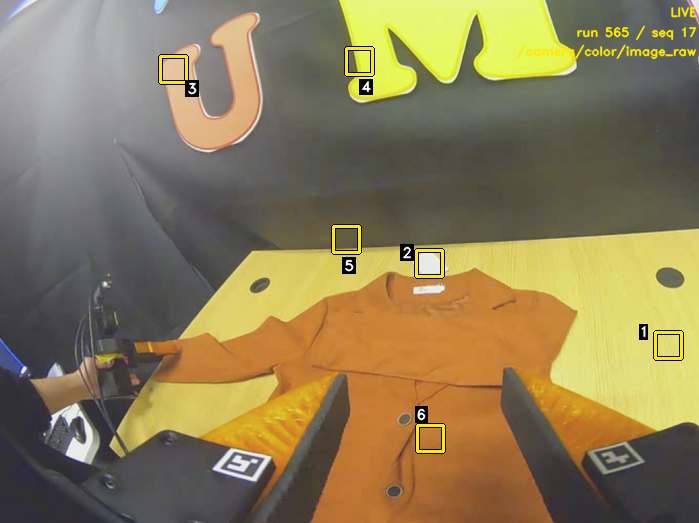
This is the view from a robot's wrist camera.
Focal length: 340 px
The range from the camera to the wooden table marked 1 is 29 centimetres.
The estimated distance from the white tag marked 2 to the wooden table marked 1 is 47 centimetres.
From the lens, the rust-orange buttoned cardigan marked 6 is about 34 centimetres away.
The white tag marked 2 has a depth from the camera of 64 centimetres.
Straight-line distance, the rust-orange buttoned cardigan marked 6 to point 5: 51 centimetres.
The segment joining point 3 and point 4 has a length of 47 centimetres.
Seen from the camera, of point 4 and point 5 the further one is point 5.
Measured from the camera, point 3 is 57 centimetres away.
